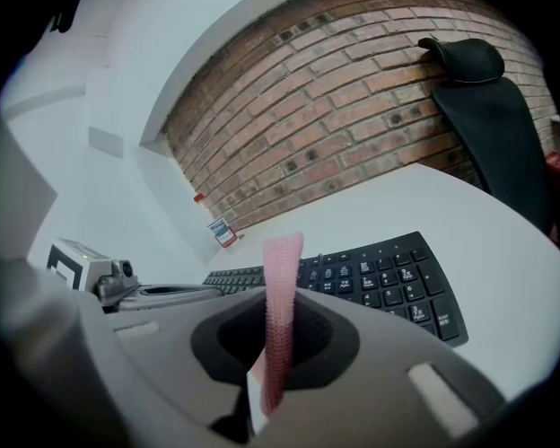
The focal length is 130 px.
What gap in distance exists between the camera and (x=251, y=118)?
1.297 feet

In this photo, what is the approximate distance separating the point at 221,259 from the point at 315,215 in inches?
14.53

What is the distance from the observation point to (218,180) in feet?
1.86

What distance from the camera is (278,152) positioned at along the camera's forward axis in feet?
1.42

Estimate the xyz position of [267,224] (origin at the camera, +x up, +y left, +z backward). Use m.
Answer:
(-0.003, 0.047, -0.528)

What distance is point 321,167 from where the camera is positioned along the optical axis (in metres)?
0.41

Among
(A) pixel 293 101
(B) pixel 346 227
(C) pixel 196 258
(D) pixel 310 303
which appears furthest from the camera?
(C) pixel 196 258

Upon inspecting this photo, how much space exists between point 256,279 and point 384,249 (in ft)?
0.63

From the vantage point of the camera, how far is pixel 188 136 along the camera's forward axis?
49.7cm

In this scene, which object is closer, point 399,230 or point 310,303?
point 310,303

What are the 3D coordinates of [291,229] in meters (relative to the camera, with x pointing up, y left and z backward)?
(-0.015, -0.032, -0.386)

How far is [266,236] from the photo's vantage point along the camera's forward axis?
439 mm

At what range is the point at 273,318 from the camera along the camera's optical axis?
7.9cm

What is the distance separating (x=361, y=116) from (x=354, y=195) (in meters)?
0.24

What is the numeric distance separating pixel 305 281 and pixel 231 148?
20.99 inches

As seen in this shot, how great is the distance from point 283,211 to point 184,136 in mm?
600

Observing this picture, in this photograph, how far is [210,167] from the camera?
1.797 feet

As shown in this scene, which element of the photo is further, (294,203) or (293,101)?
(294,203)

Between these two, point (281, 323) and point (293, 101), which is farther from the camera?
point (293, 101)

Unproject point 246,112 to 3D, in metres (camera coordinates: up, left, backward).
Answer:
(0.390, 0.118, -0.389)

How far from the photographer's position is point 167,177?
1.798ft

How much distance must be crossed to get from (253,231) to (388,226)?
47.1cm

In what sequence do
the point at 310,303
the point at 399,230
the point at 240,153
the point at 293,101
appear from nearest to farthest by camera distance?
the point at 310,303 → the point at 399,230 → the point at 293,101 → the point at 240,153
